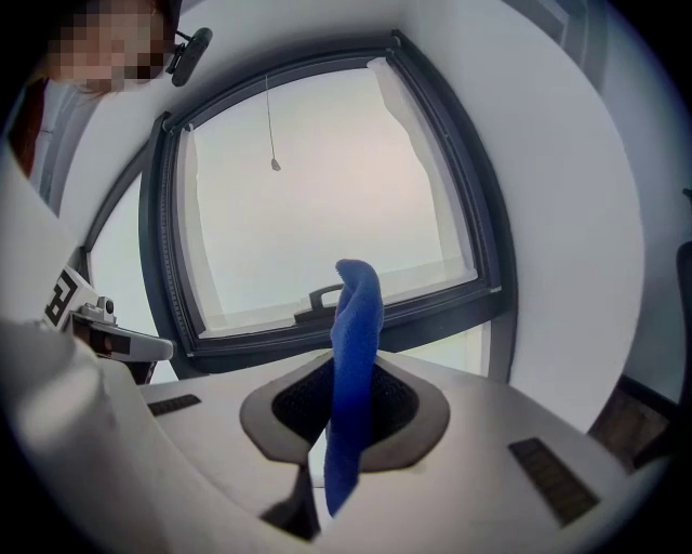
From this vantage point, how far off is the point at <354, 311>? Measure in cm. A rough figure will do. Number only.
9
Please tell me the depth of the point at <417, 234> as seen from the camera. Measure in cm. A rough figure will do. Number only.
36
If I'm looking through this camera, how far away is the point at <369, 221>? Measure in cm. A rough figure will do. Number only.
37
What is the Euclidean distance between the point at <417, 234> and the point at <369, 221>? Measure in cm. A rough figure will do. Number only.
12
